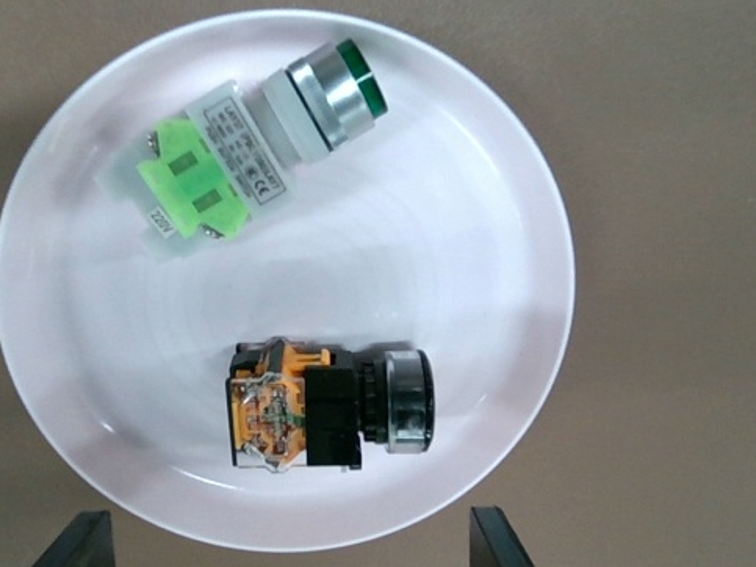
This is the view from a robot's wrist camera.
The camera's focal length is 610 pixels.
wrist-cam TCP alignment to the pale round plate near column 515, row 202 - right: 7.2 cm, up: 8.6 cm
forward gap from the gripper tips along the tool axis to the pale round plate near column 515, row 202 - 4.3 cm
Image vertical correction to aim the jaws at the orange switch near column 313, row 404 - up
the orange switch near column 313, row 404 offset from fingertips along pointing direction - 3.2 cm
